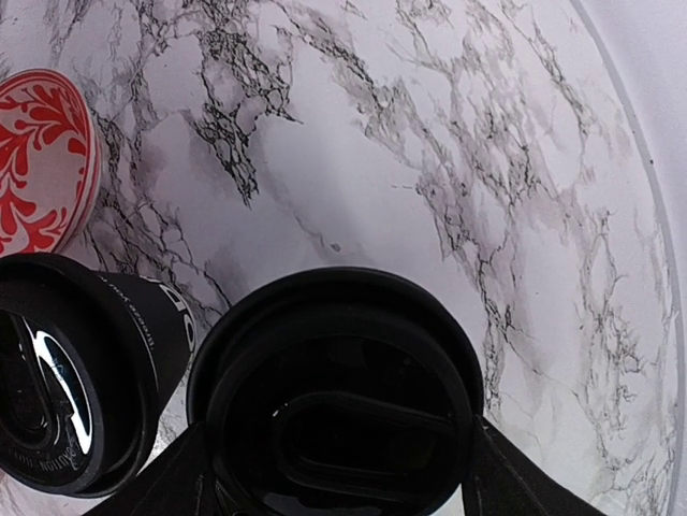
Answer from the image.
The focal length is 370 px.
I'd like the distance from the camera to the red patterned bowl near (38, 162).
approximately 17.8 centimeters
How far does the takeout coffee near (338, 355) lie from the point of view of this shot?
approximately 8.6 centimeters
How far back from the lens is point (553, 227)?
approximately 22.8 centimeters
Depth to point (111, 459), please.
approximately 8.6 centimeters
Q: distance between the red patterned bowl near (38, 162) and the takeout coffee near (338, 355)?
approximately 22.6 centimeters
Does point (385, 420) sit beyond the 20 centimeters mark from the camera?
nope
